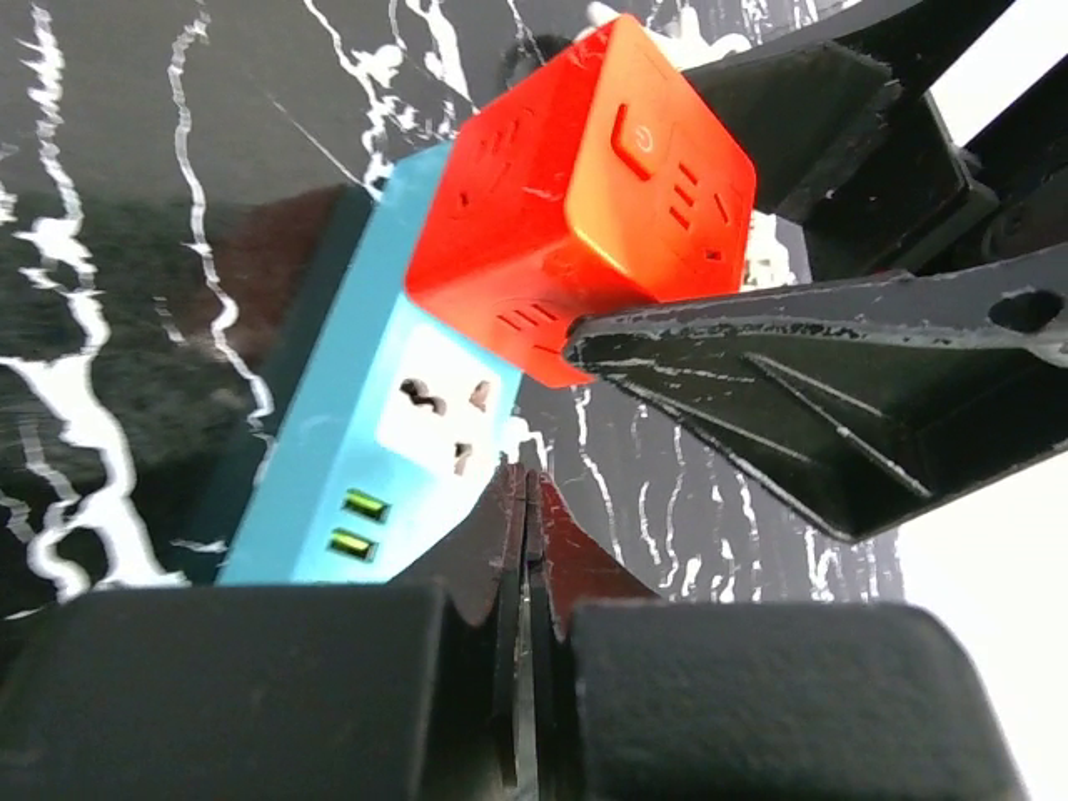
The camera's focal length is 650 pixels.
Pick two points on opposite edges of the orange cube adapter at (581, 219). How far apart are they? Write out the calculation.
Actual size ≈ 8.3 cm
Edge pixels: (441, 319), (718, 122)
Size in pixels = √((718 - 441)² + (319 - 122)²) = 340 px
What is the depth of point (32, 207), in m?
0.130
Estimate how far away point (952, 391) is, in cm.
12.6
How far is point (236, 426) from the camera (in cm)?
16.0
